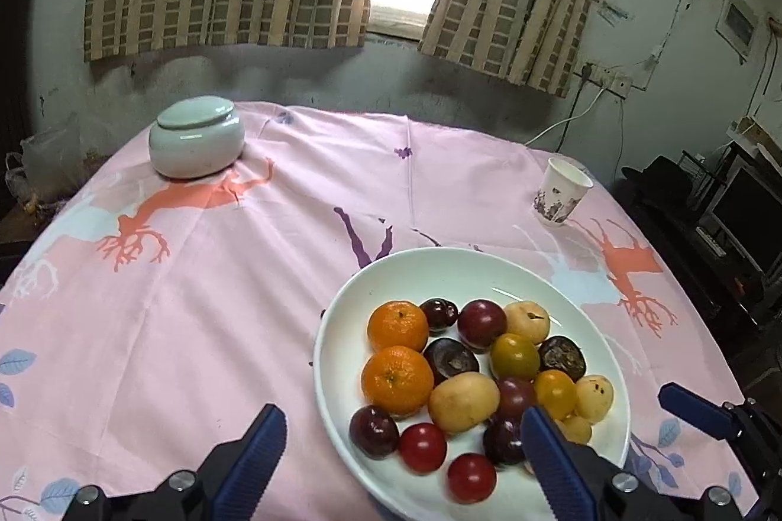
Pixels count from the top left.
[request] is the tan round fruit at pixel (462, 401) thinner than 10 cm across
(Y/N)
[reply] Y
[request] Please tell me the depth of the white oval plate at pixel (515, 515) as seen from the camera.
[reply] It's 20 cm away.
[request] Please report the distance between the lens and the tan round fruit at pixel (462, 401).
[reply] The camera is 21 cm from the tan round fruit at pixel (462, 401).
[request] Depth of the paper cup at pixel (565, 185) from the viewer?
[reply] It's about 43 cm away.
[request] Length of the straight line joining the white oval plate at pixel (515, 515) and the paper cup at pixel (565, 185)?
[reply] Roughly 41 cm.
